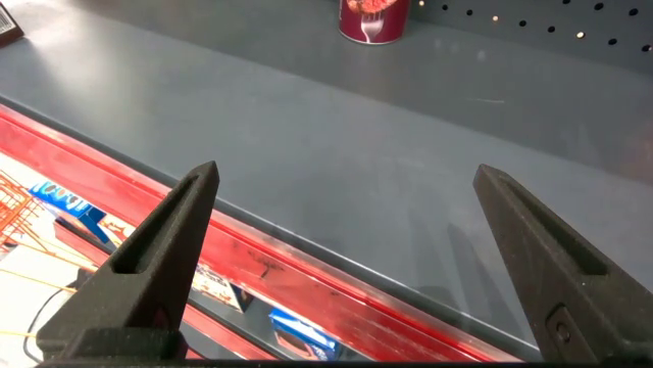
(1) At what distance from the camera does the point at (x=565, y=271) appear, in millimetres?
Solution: approx. 75 millimetres
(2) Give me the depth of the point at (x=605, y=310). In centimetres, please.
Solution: approx. 6.6 centimetres
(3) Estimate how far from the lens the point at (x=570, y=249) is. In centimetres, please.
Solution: approx. 8.2 centimetres
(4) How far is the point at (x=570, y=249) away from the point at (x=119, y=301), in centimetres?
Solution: approx. 10.4 centimetres
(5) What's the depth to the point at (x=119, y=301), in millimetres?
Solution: approx. 67 millimetres
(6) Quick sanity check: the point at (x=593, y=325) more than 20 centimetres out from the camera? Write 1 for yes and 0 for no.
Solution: 0
